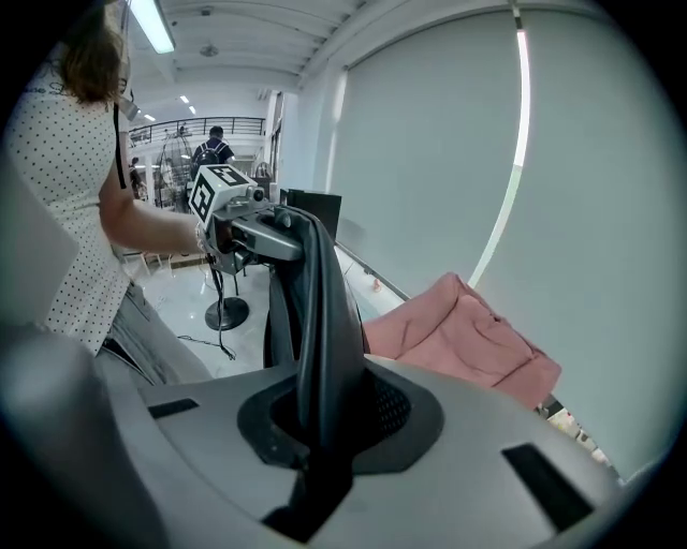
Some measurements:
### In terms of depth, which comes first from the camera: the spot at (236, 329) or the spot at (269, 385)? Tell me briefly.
The spot at (269, 385) is nearer the lens.

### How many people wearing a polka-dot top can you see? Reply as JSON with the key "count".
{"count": 1}

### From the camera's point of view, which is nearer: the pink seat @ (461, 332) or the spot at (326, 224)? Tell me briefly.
The pink seat @ (461, 332).

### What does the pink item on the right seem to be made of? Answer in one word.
Fabric

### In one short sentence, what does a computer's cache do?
A cache keeps recently or often used data close at hand so that it can be fetched faster.

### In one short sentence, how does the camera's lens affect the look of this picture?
The wide fisheye lens curves straight lines and leaves the corners dark.

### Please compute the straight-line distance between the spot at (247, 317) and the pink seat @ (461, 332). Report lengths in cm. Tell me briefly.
~150.0 cm

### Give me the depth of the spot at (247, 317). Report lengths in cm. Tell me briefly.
It's roughly 126.2 cm from the lens.

